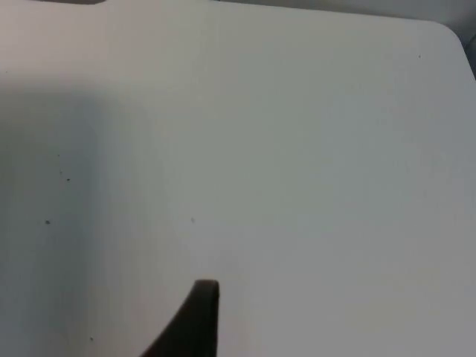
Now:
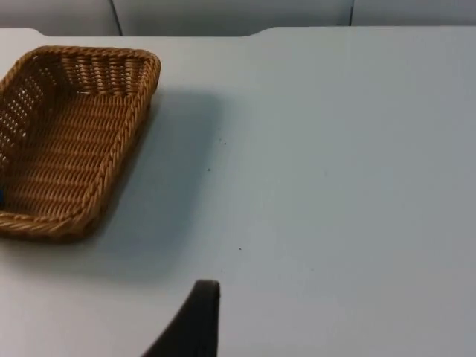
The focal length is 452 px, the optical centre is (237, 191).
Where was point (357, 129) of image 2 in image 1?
[221, 158]
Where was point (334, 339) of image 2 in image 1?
out of view
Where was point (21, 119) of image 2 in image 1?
out of view
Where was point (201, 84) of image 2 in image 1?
[26, 83]
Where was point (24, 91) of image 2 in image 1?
out of view
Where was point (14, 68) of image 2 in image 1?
out of view
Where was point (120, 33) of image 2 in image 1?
out of view
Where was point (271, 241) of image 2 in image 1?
[124, 326]
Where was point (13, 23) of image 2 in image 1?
out of view
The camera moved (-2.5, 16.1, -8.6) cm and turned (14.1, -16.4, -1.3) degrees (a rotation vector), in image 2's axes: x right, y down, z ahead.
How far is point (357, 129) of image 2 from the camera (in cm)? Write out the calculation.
Same point in image 1: (221, 158)
Lens distortion: small
Without the rotation = (221, 158) rotated by (-14.1, 16.4, 1.3) degrees = (354, 273)
Parallax in y = 273 - 129 = 144 px
Pixels from centre = 273 - 191 = 82 px
Depth = (focal length * move down - pixels from centre * move ahead) / parallax = (452 * 16.1 - 82 * (-8.6)) / 144 = (7277.2 - (-705.2)) / 144 = 7982.4 / 144 = 55.4 cm
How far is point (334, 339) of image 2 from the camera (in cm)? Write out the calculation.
Same point in image 1: out of view, so can't triangulate
Depth by eye ≈ 38.5 cm
